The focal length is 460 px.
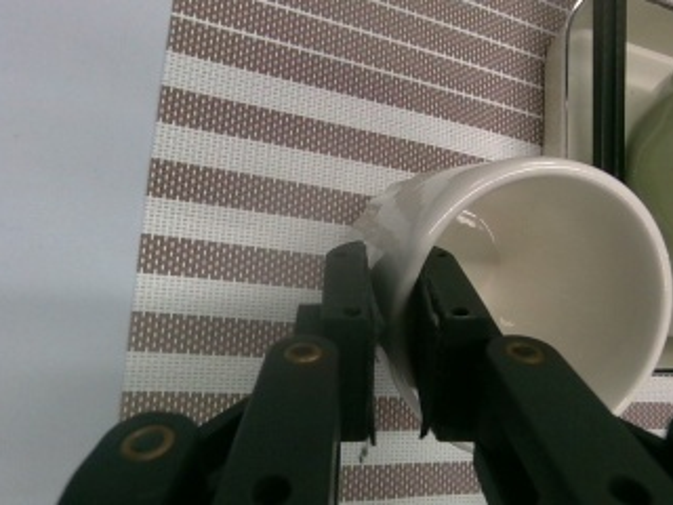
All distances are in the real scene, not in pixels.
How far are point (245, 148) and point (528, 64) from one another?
0.123 metres

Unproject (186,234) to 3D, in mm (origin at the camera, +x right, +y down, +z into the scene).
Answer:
(-45, -5, 138)

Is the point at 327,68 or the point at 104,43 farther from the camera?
the point at 327,68

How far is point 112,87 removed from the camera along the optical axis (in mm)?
134

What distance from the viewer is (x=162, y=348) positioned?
134mm

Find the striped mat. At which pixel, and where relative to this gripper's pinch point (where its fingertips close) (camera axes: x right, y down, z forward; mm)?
[316, 135], offset (-18, -47, 40)

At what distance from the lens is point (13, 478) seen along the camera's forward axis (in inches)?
4.75

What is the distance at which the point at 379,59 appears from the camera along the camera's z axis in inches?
6.41

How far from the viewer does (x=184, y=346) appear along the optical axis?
0.136 metres

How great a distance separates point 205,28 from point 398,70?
68 millimetres

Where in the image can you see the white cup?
(526, 274)

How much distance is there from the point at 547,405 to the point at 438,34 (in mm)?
152

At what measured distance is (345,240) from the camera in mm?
154

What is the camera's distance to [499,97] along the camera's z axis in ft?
0.588

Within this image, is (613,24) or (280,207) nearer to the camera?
(280,207)

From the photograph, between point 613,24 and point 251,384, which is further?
point 613,24

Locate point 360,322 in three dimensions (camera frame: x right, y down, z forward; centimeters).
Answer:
(0.4, 1.2, 7.7)

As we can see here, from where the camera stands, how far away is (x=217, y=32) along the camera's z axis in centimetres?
14.5

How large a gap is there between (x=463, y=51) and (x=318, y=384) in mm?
155
